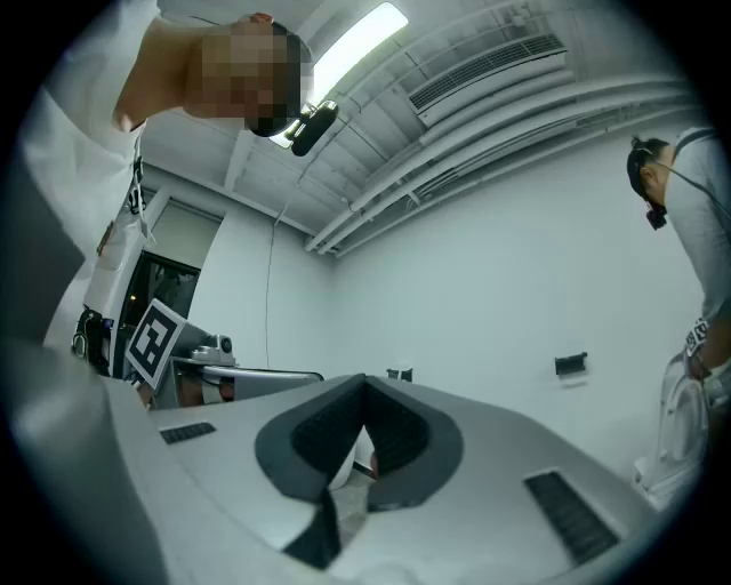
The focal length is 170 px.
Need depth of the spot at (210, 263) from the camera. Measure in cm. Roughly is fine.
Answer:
Estimated at 142cm.
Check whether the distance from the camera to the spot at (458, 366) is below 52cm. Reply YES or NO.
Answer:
NO
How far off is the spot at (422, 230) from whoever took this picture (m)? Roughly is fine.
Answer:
1.55m, roughly.
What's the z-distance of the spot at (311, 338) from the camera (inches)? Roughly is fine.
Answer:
Its depth is about 79in.
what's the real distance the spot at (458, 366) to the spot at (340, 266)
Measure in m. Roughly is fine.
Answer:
They're about 1.93m apart.
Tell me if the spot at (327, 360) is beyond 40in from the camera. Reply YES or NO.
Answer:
YES
